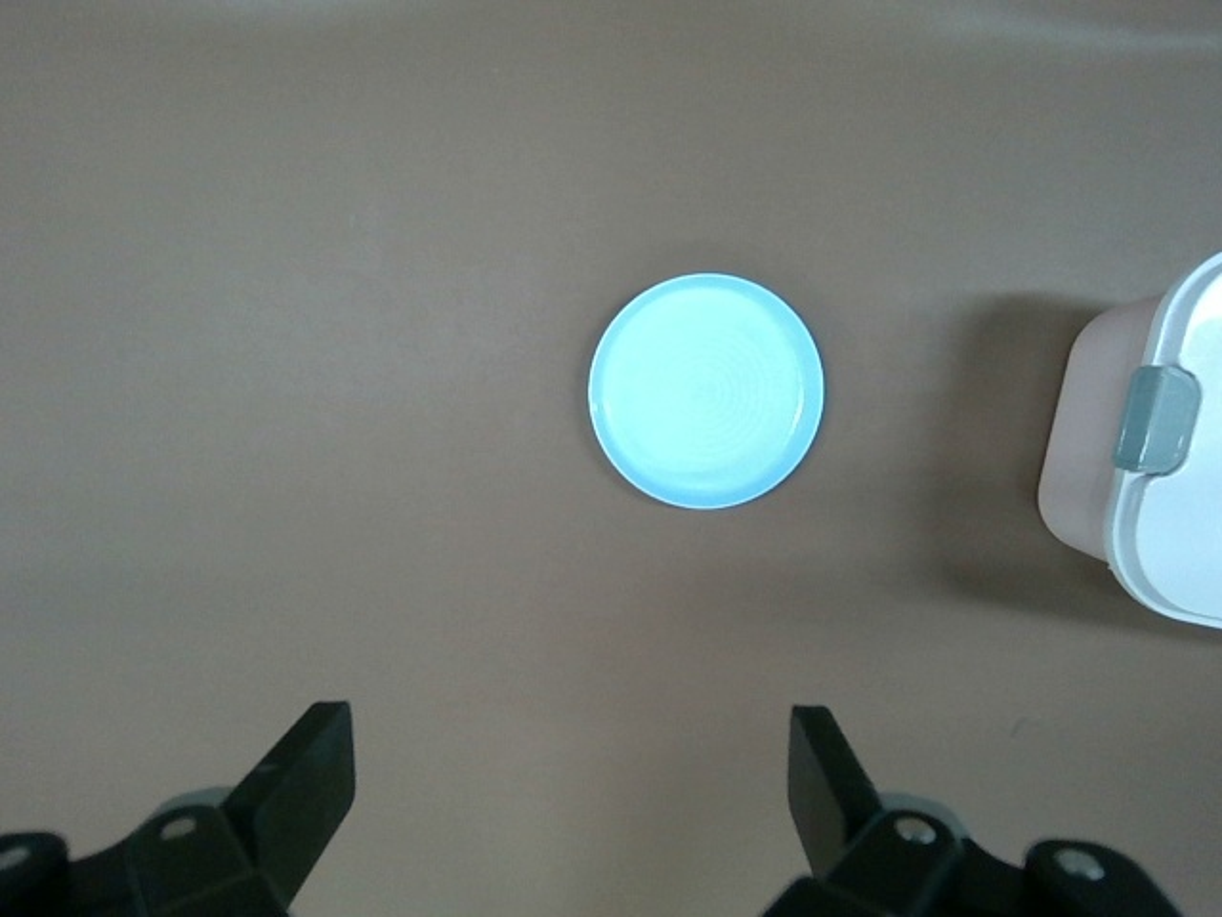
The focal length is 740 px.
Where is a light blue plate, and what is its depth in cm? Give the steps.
Position in the image: (707, 390)
Edges: (654, 496), (759, 285)
Span in pixels = √((759 − 654)² + (496 − 285)²) = 236 px
Physical span ≈ 18.6 cm
Depth = focal length × physical span ÷ span in pixels = 740 × 18.6 ÷ 236 = 58.3 cm
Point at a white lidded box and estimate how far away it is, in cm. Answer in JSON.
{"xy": [1156, 459], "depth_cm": 44.8}
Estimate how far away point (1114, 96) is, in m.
0.579
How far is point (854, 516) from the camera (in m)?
0.614
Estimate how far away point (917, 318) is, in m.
0.598
